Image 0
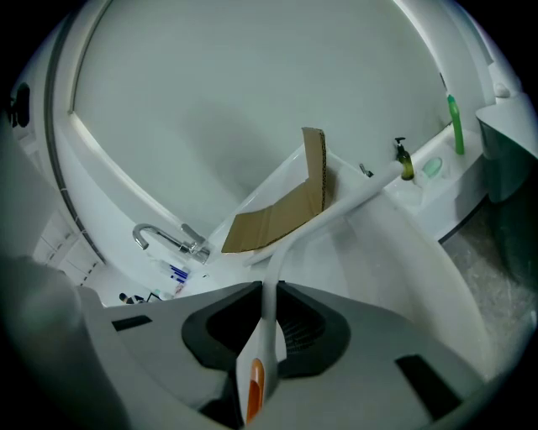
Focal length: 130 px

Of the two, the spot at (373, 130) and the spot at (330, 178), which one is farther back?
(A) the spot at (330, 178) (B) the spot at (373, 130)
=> (B) the spot at (373, 130)
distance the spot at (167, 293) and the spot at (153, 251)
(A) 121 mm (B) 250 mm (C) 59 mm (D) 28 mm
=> (B) 250 mm
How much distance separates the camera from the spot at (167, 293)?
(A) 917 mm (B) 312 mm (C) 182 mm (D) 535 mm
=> (D) 535 mm
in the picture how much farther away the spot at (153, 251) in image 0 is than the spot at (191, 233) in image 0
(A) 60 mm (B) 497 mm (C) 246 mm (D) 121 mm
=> (D) 121 mm
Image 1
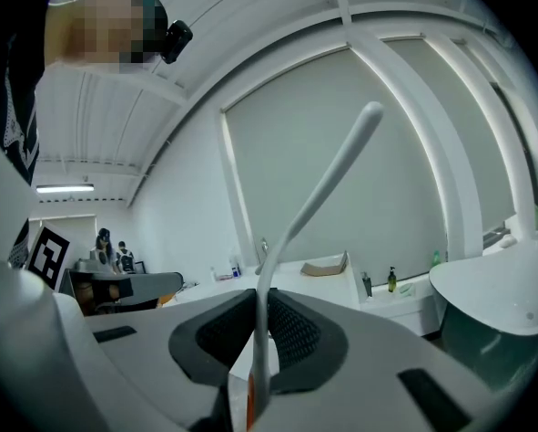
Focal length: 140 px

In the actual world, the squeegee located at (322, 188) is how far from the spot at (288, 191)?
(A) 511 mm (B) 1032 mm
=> (B) 1032 mm
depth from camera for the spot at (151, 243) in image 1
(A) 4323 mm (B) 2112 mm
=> (B) 2112 mm
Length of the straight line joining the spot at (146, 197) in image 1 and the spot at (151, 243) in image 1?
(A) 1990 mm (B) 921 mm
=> (B) 921 mm
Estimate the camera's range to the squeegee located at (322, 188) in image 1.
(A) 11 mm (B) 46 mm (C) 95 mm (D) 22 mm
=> (C) 95 mm
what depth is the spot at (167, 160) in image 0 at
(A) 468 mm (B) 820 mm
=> (A) 468 mm
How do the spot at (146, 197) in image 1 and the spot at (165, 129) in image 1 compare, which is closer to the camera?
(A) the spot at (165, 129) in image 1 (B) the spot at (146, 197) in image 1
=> (A) the spot at (165, 129) in image 1
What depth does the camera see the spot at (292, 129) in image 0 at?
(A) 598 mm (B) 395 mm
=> (B) 395 mm
